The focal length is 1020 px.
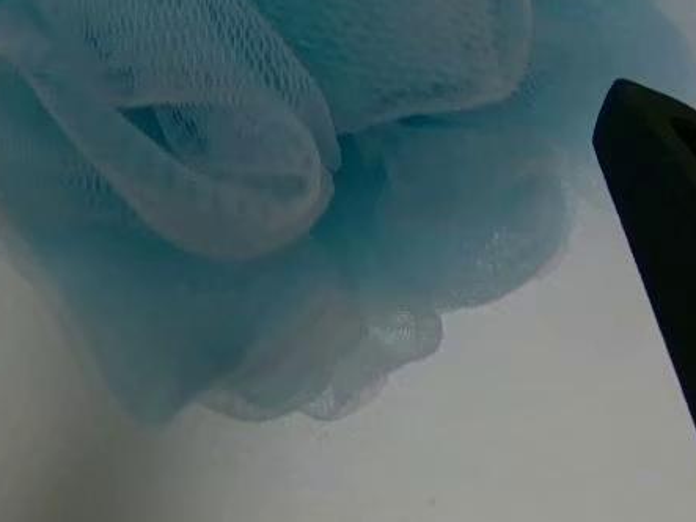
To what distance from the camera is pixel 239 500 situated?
268mm

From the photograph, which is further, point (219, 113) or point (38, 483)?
point (38, 483)

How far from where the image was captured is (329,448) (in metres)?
0.270

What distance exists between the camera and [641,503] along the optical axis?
288 mm

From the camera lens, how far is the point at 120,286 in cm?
17.4

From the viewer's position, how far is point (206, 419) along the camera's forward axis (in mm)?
263

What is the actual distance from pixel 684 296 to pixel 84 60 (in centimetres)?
8.9

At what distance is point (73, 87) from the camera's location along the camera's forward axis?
0.151 meters

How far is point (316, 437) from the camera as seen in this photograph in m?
0.269

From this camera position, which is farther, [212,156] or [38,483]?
[38,483]

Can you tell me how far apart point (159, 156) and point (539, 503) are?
16.7 cm

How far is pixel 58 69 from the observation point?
0.151 meters

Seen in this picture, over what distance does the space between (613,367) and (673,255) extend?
6.84 inches

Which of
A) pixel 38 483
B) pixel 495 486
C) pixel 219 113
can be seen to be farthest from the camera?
pixel 495 486

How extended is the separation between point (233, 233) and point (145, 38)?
3.4 cm

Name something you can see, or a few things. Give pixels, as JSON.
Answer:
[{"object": "fluffy light-blue mesh bath puff", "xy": [266, 58]}]

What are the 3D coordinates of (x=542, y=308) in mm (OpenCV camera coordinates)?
(46, 11, 273)

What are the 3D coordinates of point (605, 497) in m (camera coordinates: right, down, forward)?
(0.063, 0.059, 0.286)
